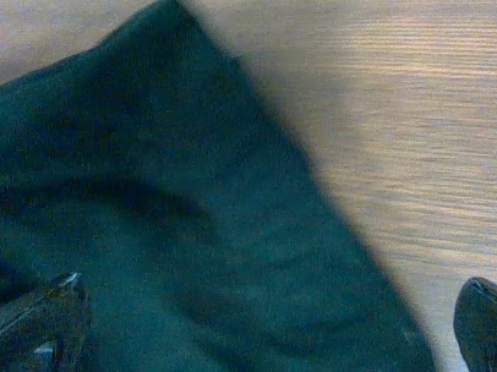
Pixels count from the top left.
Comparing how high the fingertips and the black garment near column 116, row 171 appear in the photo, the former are lower.
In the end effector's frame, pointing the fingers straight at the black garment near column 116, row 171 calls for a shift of 10.1 cm left and 4.8 cm down.
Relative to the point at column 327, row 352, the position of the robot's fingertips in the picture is higher.
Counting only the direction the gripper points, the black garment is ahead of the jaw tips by 15.4 cm.
